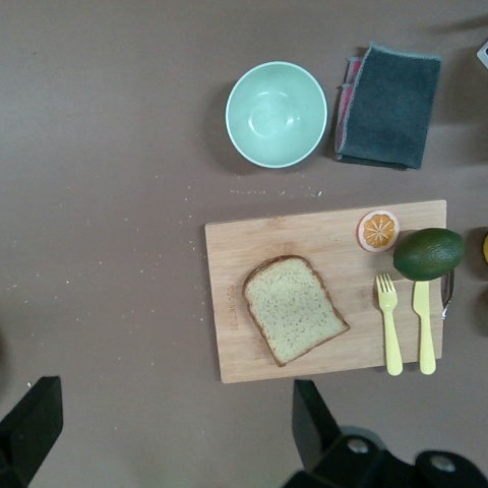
Measure how far the wooden cutting board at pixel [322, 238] is from the gripper's fingertips. (in millimeters) No need to be exact.
approximately 412 millimetres
